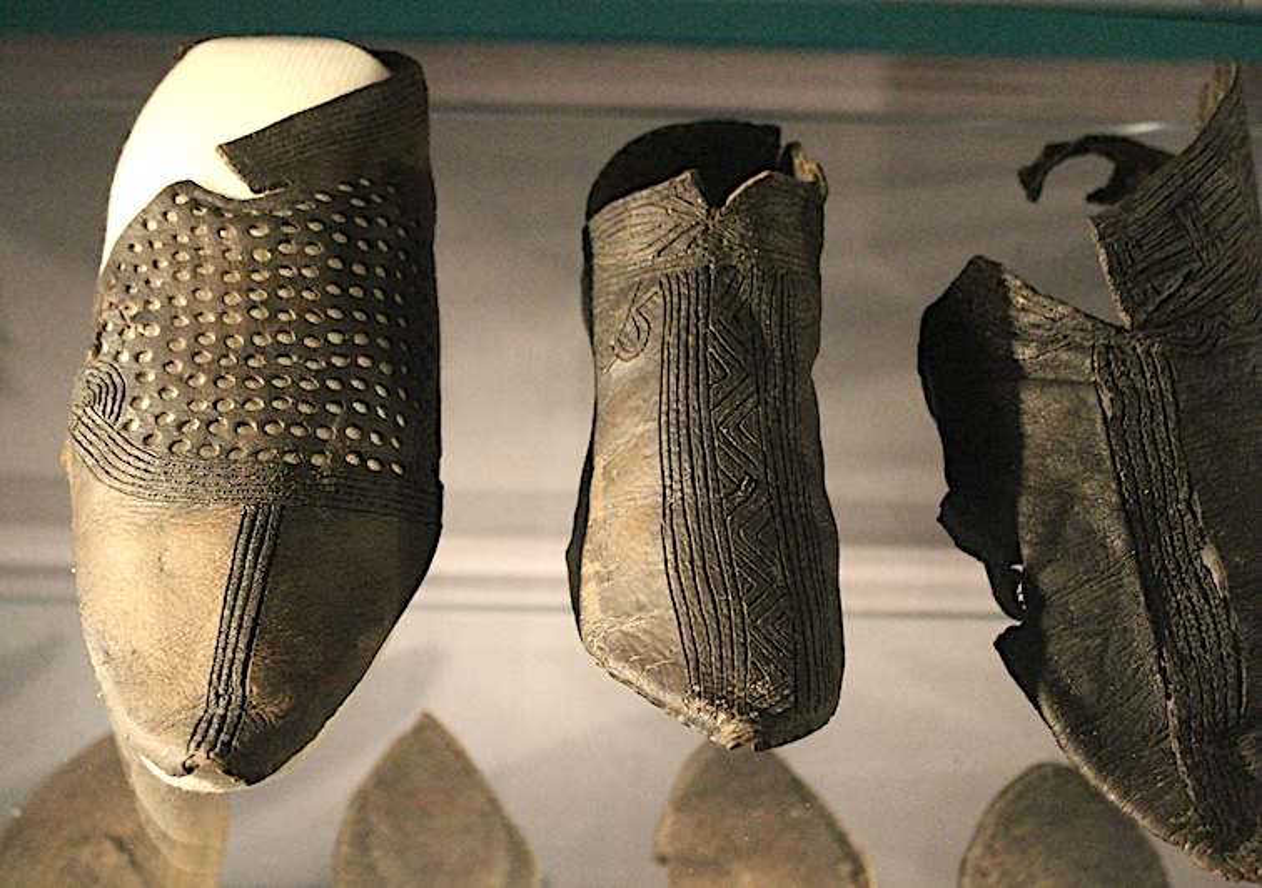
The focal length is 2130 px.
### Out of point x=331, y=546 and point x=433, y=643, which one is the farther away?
point x=433, y=643

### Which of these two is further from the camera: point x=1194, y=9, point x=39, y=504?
point x=39, y=504

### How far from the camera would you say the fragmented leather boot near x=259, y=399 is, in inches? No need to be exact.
22

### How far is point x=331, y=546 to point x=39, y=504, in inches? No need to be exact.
8

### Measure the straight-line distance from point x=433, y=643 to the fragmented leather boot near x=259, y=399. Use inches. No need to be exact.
7

